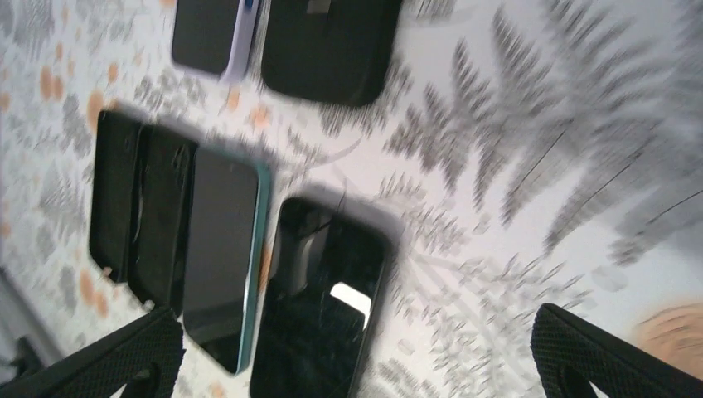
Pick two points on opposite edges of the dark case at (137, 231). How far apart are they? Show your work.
Physical size ≈ 14.6 cm
Endpoints: (132, 292), (148, 125)
Size in pixels = √((148 - 132)² + (292 - 125)²) = 168 px
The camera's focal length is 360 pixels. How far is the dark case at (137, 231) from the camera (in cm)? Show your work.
Depth = focal length · physical size / size in pixels = 360 · 14.6 / 168 = 31.3 cm
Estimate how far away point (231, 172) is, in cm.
21.9
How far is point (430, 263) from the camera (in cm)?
16.0
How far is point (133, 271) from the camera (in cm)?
31.4
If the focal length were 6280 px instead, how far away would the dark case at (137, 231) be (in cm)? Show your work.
Depth = focal length · physical size / size in pixels = 6280 · 14.6 / 168 = 545.8 cm
